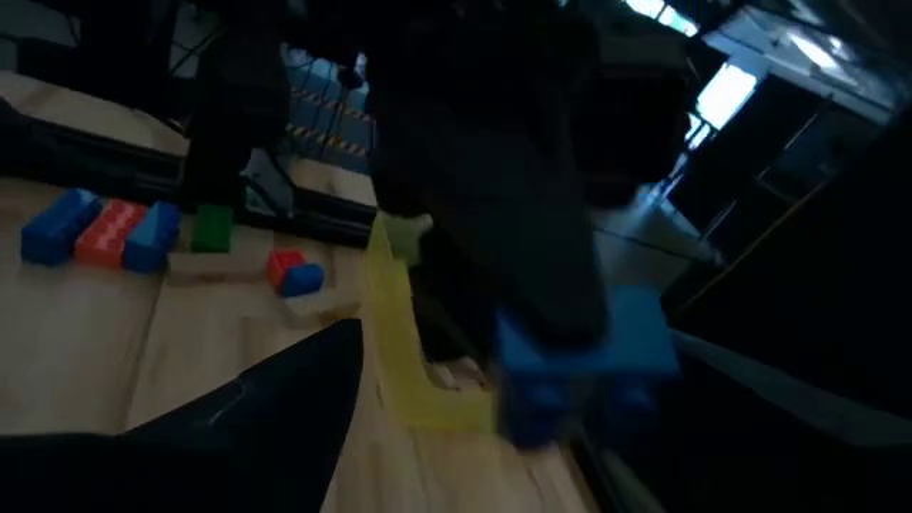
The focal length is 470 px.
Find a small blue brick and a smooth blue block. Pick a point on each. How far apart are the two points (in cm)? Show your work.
Small blue brick: at (52, 230), depth ≈ 34.5 cm
Smooth blue block: at (153, 235), depth ≈ 38.7 cm
Gap in the image plane ≈ 4.9 cm
Depth gap = 38.7 − 34.5 = 4.2 cm
Straight-line distance = √(gap in the image plane² + depth gap²) = √(4.9² + 4.2²) = 6.5 cm
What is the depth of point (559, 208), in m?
0.10
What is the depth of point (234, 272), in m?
0.43
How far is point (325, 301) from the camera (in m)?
0.45
